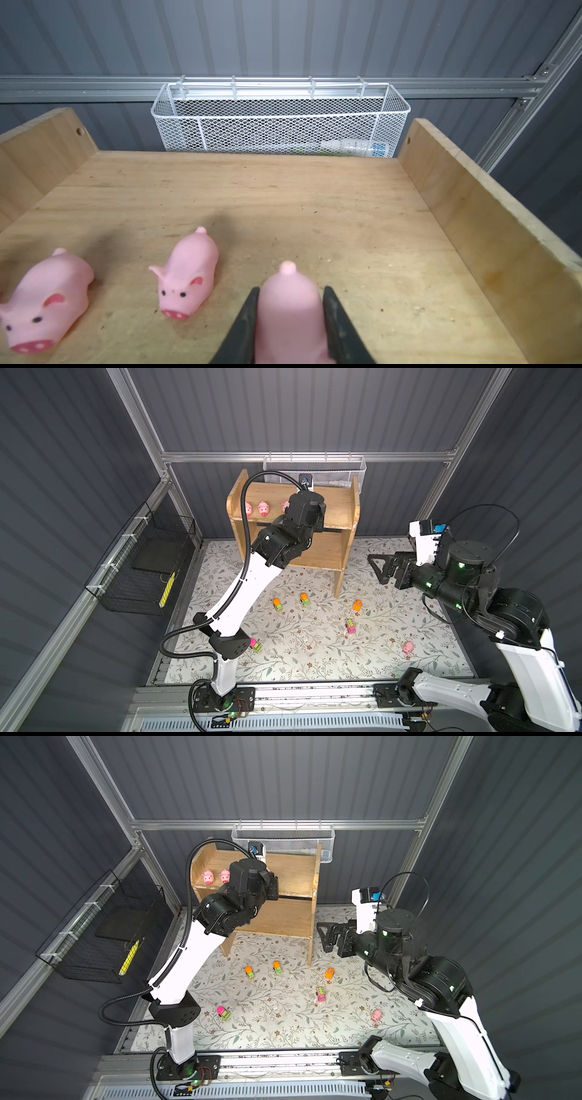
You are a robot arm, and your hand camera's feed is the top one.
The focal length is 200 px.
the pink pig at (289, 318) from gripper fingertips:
1.9 centimeters
